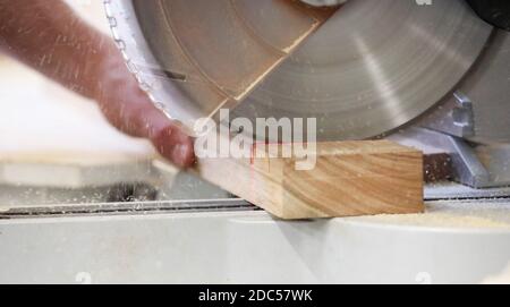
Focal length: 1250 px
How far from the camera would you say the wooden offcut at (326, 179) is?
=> approx. 31.2 in
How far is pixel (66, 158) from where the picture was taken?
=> approx. 36.9 in
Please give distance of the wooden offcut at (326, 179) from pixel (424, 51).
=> approx. 9.6 in
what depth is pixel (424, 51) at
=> approx. 39.3 in
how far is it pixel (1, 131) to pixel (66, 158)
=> approx. 2.0 in
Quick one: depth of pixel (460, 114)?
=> approx. 39.5 in
